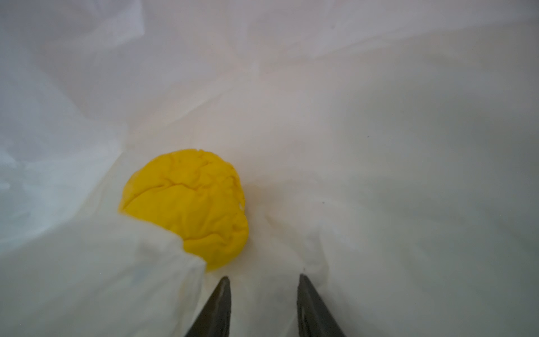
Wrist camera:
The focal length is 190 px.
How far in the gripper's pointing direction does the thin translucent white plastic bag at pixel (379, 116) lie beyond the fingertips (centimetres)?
Estimated 7.6 cm.
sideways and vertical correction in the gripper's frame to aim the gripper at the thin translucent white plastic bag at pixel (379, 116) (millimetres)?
Shift 84 mm to the right and 64 mm up.
